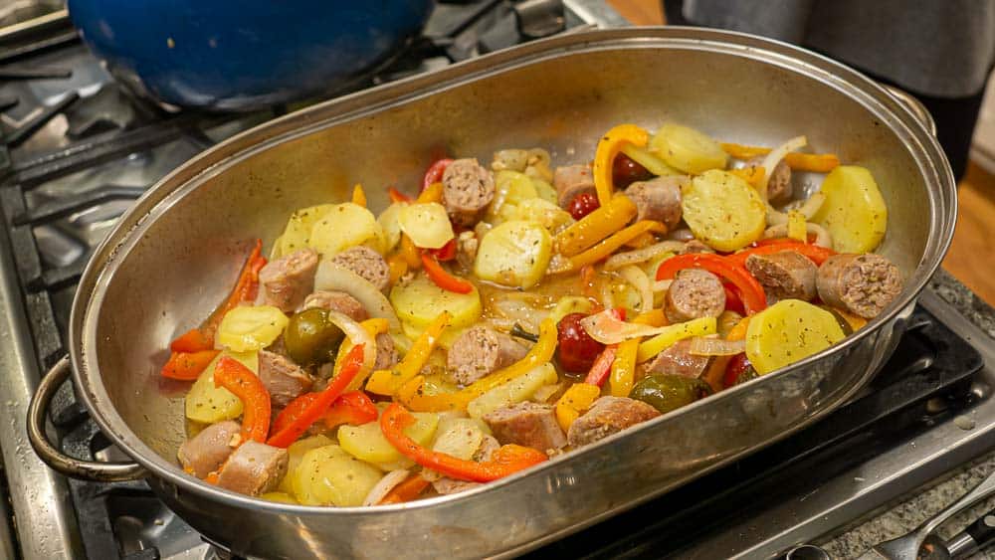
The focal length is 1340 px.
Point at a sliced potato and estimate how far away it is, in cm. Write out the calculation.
Location: (378, 442)
Edge pixels: (342, 448), (438, 425)
Size in pixels = √((438 − 342)² + (448 − 425)²) = 99 px
True size ≈ 4.3 cm
Distance from the camera = focal length × true size / size in pixels = 1340 × 4.3 / 99 = 58.2 cm
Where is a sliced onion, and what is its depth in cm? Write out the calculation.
Location: (615, 328)
Edge pixels: (580, 324), (665, 329)
Size in pixels = √((665 − 580)² + (329 − 324)²) = 85 px
True size ≈ 4.0 cm
Distance from the camera = focal length × true size / size in pixels = 1340 × 4.0 / 85 = 63.1 cm
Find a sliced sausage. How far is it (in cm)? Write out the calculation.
Location: (608, 419)
Edge pixels: (567, 435), (649, 405)
Size in pixels = √((649 − 567)² + (435 − 405)²) = 87 px
True size ≈ 3.6 cm
Distance from the camera = focal length × true size / size in pixels = 1340 × 3.6 / 87 = 55.4 cm
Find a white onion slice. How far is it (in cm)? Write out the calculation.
Location: (642, 254)
Edge pixels: (605, 265), (683, 243)
Size in pixels = √((683 − 605)² + (265 − 243)²) = 81 px
True size ≈ 4.2 cm
Distance from the camera = focal length × true size / size in pixels = 1340 × 4.2 / 81 = 69.5 cm
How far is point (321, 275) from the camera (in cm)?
66.6
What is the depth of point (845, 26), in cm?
84.0
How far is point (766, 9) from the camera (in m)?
0.827
